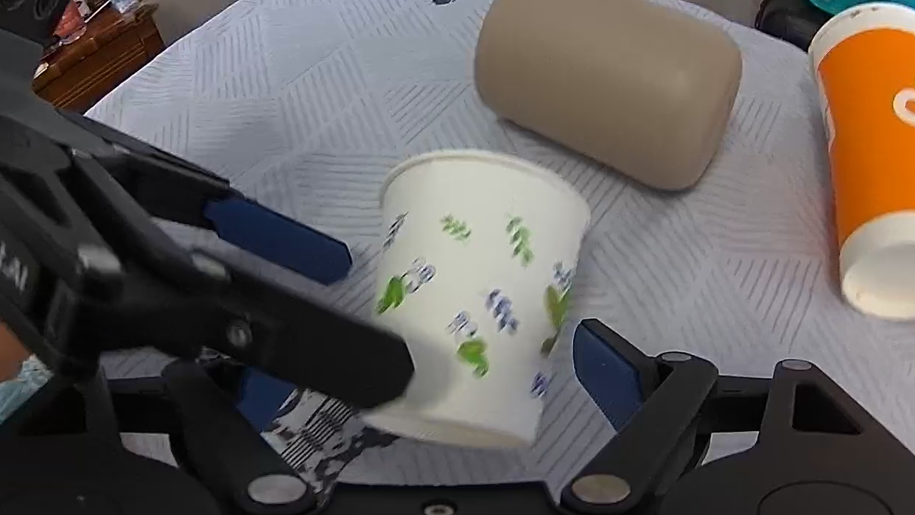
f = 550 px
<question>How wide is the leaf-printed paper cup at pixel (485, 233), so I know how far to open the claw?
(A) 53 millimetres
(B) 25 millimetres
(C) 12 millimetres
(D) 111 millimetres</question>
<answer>A</answer>
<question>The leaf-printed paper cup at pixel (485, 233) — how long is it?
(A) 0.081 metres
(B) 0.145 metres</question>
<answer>A</answer>
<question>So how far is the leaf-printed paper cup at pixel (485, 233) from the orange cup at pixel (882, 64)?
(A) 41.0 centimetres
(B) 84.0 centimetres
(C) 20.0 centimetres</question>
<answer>C</answer>
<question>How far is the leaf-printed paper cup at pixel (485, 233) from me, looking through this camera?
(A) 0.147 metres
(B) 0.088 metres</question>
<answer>A</answer>
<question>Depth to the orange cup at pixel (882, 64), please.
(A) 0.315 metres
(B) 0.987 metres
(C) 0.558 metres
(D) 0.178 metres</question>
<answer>D</answer>
